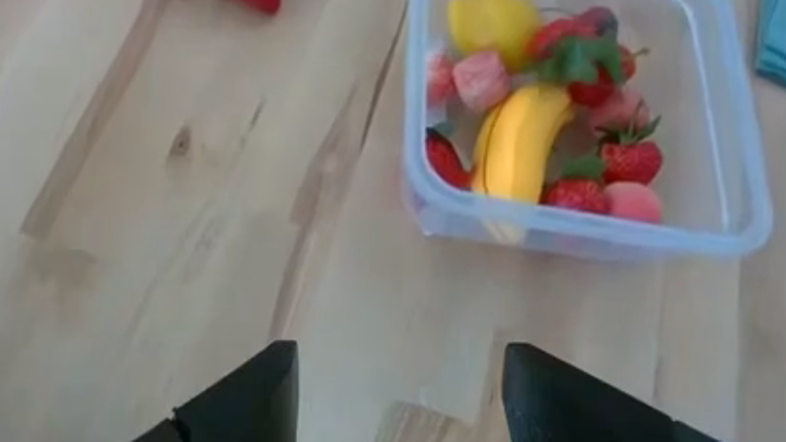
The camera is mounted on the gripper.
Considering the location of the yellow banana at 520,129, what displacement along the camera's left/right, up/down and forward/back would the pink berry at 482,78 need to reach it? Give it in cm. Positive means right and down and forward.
(+1.7, +2.7, -0.5)

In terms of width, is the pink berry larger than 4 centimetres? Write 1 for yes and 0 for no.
0

